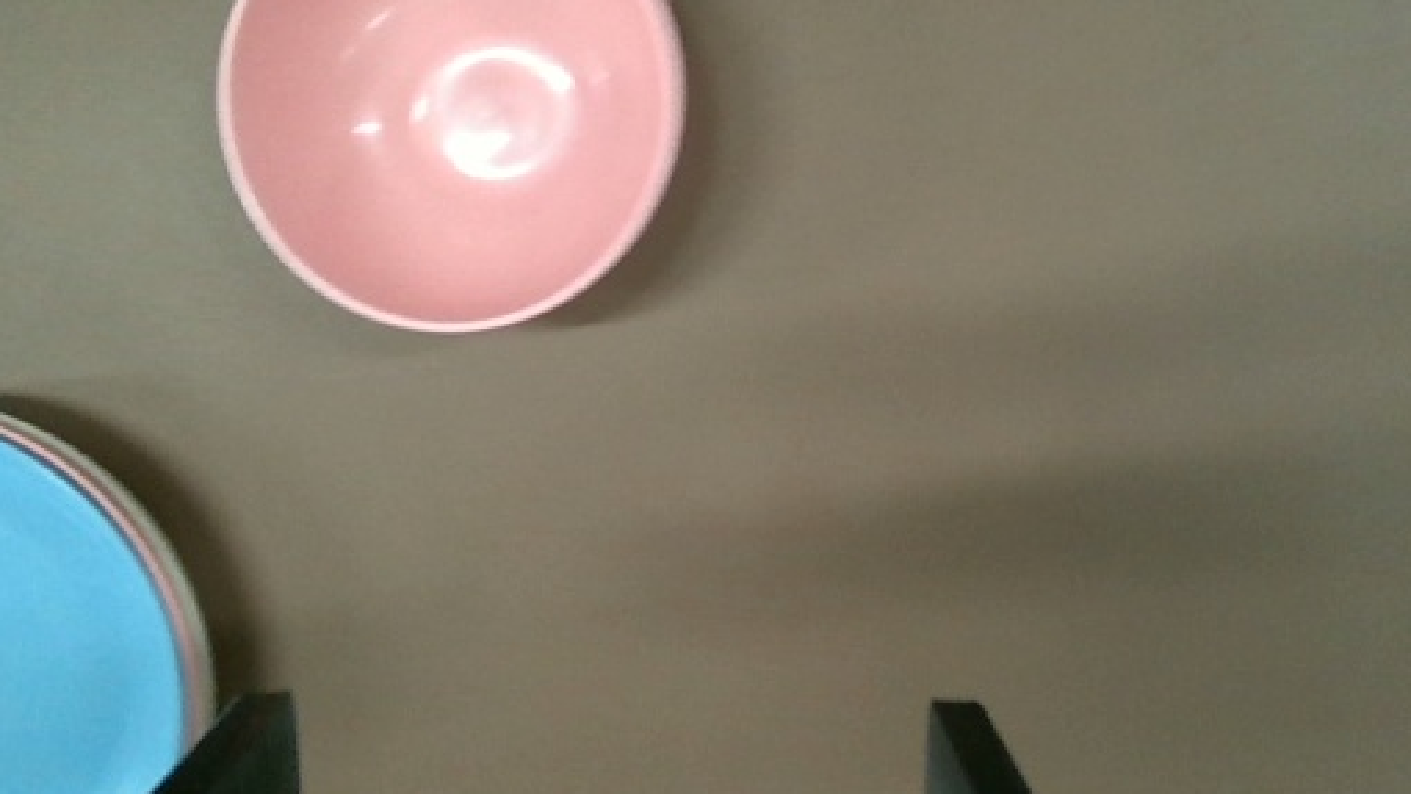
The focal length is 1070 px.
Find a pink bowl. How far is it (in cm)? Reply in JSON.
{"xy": [455, 89], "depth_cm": 35.0}
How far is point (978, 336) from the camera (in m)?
0.36
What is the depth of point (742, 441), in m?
0.37
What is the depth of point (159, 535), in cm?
36.2
